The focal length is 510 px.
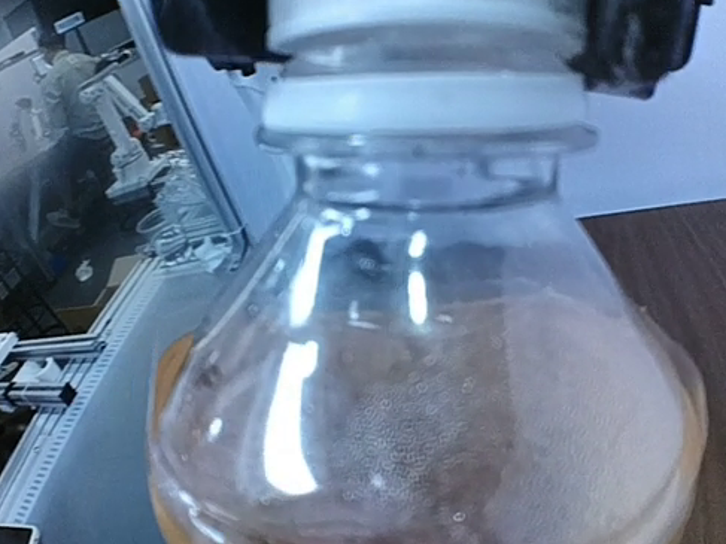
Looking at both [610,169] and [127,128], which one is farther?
[127,128]

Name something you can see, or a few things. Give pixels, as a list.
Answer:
- bottle (419, 418)

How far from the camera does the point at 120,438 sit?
588mm

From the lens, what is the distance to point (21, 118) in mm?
2924

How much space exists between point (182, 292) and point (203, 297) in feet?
0.194

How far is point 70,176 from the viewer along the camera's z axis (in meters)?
3.308

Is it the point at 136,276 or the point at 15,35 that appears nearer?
the point at 136,276

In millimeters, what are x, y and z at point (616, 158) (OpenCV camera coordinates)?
(360, -164, 650)

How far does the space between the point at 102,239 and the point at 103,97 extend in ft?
7.495

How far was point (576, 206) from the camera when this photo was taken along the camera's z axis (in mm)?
708

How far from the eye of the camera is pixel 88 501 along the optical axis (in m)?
0.514

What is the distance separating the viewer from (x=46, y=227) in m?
3.125

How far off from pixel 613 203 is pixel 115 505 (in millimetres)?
789

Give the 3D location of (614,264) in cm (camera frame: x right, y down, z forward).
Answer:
(30.8, -1.0, 56.8)

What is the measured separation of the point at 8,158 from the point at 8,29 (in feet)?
4.469

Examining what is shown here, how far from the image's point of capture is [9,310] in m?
2.594

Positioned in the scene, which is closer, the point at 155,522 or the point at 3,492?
the point at 155,522

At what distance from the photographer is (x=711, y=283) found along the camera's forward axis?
1.601 ft
